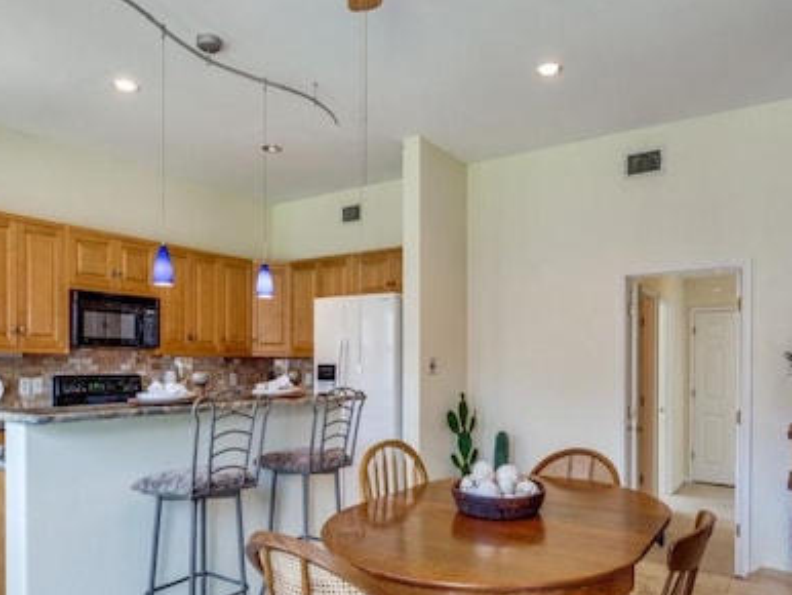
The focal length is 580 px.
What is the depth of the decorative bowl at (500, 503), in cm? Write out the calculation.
Edges: (453, 500), (544, 500)
True size ~ 31.6 cm
Size in the image = 544 - 453 = 91 px
Distance = focal length * true size / size in the image = 580 * 31.6 / 91 = 201.4 cm
